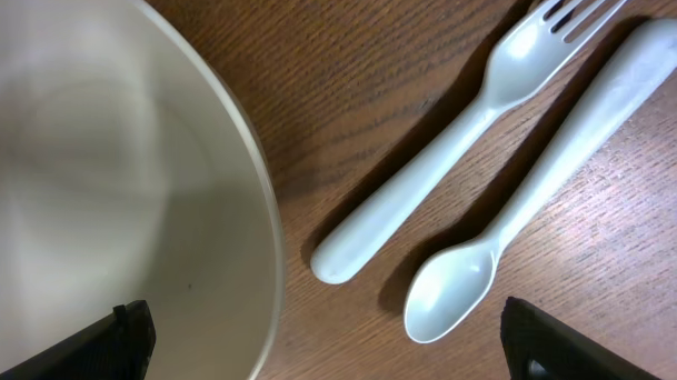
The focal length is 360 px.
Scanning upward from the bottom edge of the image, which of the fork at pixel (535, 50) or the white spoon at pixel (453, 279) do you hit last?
the fork
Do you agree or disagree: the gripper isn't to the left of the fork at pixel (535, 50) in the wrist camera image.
disagree
